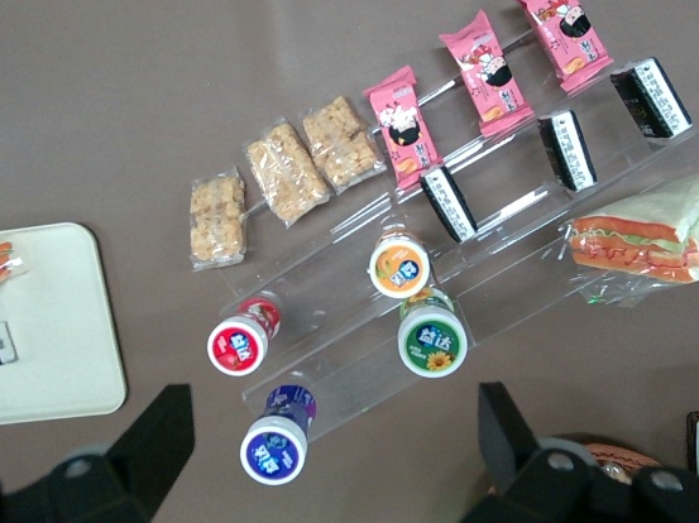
Compared with the fingertips, the green gum near [432, 341] sits off to the side by 2.3 inches right.
The forward distance from the fingertips along the tool axis to the green gum near [432, 341] is 9.0 inches.
